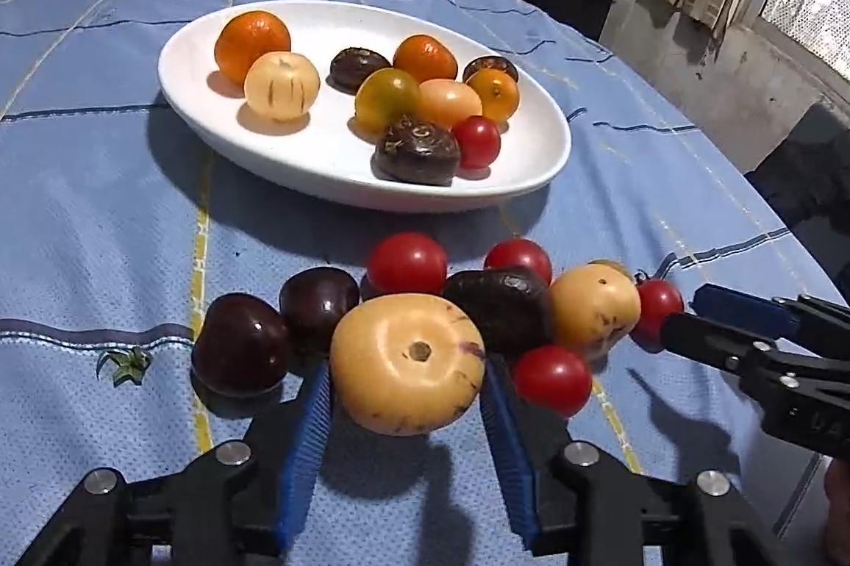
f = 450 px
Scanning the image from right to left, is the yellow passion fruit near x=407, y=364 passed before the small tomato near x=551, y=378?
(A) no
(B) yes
A

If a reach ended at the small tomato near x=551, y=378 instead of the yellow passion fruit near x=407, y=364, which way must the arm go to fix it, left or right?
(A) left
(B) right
A

